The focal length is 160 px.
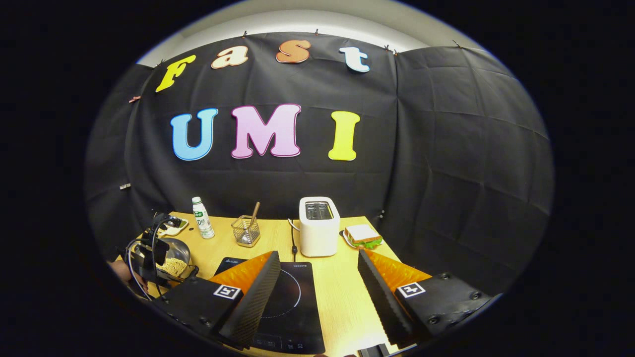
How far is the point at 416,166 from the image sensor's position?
0.811 metres

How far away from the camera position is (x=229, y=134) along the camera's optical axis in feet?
2.399

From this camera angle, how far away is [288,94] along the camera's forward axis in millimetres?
741

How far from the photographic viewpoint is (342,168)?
0.908 metres

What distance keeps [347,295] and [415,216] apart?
0.735m

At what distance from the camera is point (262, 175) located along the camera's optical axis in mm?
830

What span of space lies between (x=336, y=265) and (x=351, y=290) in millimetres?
125

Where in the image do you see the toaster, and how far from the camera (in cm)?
[319, 225], 45.0 cm

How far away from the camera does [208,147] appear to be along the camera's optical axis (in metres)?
0.717

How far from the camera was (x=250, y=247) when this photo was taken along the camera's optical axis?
0.519m

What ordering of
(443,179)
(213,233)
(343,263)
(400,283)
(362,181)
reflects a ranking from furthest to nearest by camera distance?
(362,181) → (443,179) → (213,233) → (343,263) → (400,283)

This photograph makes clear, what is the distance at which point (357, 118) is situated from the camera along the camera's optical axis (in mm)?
849

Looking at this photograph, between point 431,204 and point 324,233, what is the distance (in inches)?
26.82

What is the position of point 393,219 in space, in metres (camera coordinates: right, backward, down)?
(0.518, -0.971, 0.289)

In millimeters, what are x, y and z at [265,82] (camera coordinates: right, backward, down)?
(-298, -689, -646)

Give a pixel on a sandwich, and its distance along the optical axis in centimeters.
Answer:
(363, 235), 53.4 centimeters

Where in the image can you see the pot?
(179, 258)

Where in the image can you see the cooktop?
(283, 307)

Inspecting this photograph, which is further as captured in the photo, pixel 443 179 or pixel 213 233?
pixel 443 179

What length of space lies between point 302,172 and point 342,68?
80.5cm

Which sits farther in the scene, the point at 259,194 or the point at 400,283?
the point at 259,194
